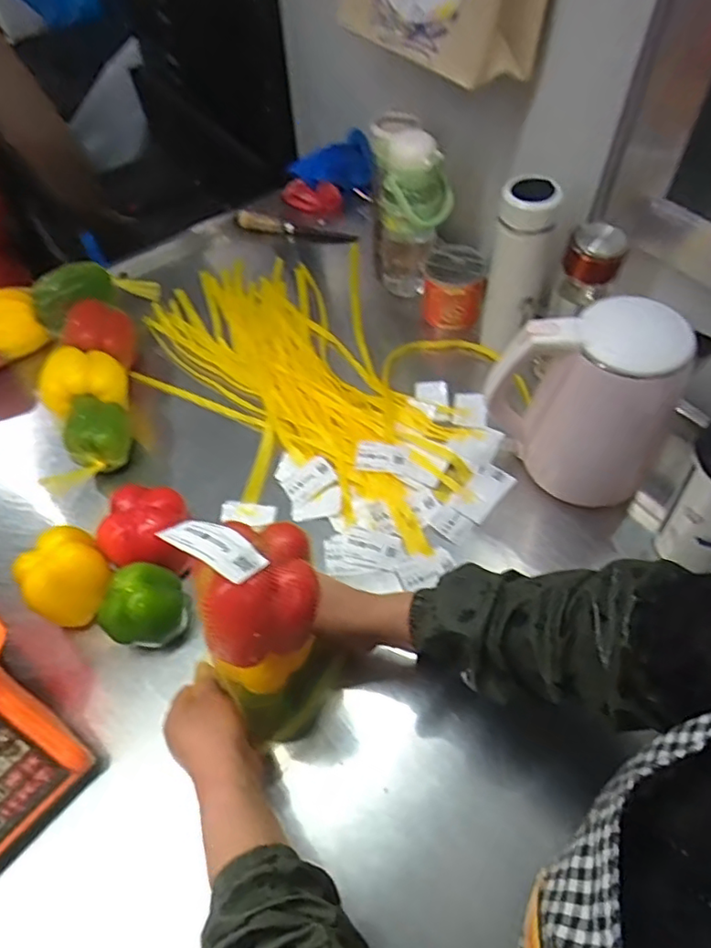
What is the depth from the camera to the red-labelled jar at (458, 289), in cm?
85.3
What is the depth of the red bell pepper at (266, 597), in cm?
41.6
